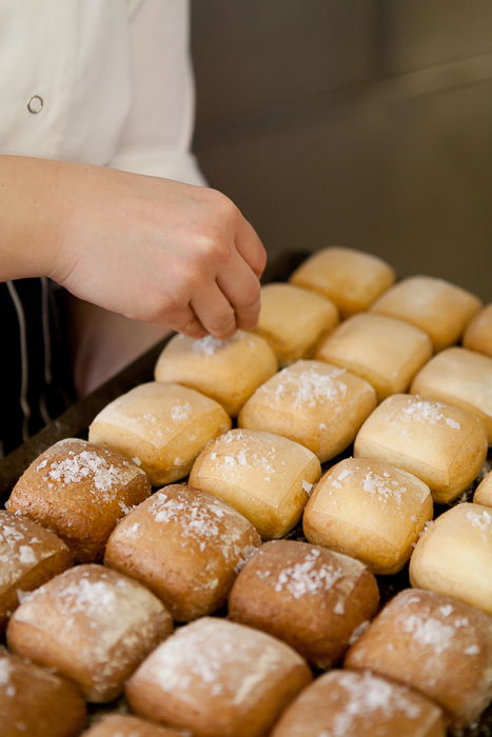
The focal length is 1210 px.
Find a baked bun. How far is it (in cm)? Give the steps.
Location: (359, 709)
Endpoints: (288, 709), (441, 713)
Size in pixels = sqrt((441 - 288)^2 + (713 - 709)^2) = 153 px
Physical size: about 6.4 cm
Distance from the camera = focal length * physical size / size in pixels = 1210 * 6.4 / 153 = 50.6 cm
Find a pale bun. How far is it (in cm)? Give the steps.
Location: (90, 628)
Endpoints: (7, 628), (172, 628)
Size in pixels = 172 - 7 = 165 px
Physical size: about 7.4 cm
Distance from the camera = focal length * physical size / size in pixels = 1210 * 7.4 / 165 = 54.3 cm
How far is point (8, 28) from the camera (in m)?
0.681
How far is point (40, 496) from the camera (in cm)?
62.5
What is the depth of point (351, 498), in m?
0.616
